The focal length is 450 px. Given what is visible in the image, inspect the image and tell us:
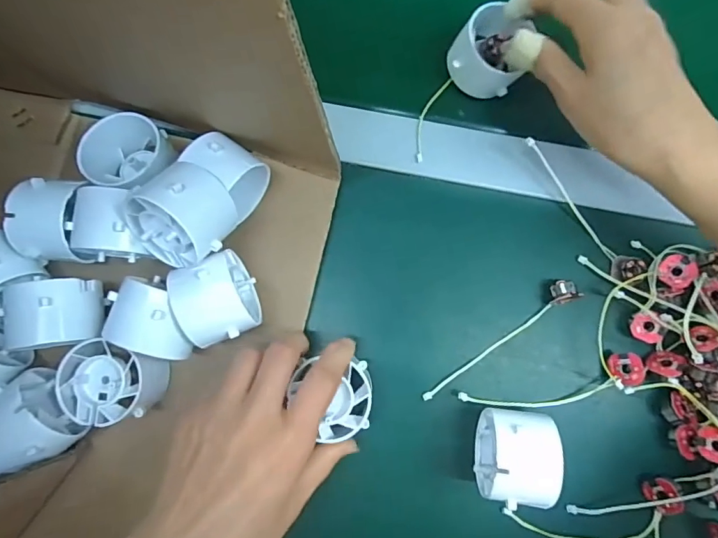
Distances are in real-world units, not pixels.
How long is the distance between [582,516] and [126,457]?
29.6cm

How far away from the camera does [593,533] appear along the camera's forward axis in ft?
0.908

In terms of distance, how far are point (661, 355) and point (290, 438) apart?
23.6 cm

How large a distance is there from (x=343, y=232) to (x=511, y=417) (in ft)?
0.504

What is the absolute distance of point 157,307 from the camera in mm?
245

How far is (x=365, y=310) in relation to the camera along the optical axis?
313 mm

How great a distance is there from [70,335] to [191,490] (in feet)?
0.391

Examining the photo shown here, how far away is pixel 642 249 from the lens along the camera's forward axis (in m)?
0.296

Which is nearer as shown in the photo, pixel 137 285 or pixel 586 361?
pixel 137 285

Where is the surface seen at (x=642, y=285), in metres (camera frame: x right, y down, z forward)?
(0.185, 0.011, 0.295)

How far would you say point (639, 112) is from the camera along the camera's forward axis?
0.744 ft

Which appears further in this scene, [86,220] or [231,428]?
[86,220]

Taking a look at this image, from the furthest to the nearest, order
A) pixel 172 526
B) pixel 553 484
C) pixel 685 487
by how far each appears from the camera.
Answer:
1. pixel 685 487
2. pixel 553 484
3. pixel 172 526

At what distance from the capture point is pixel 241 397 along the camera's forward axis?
232mm

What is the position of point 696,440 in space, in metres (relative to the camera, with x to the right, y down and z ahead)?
(0.201, 0.102, 0.272)

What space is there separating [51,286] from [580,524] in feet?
1.122

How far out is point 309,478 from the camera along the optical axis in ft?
0.807

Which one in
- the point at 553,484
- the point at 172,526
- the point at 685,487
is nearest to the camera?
the point at 172,526

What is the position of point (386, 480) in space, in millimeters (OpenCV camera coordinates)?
(18, 139, 304)

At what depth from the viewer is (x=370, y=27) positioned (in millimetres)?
366

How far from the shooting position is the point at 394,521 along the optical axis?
0.988 feet

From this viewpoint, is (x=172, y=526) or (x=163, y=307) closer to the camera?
(x=172, y=526)

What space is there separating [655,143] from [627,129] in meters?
0.015
